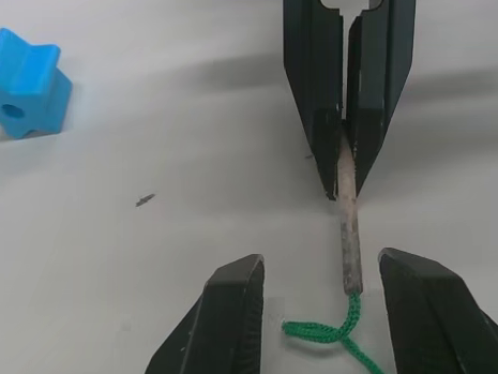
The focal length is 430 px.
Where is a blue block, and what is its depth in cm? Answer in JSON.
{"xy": [19, 91], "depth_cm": 15.6}
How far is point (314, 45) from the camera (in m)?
0.109
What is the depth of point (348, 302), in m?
0.118
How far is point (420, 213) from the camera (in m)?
0.129
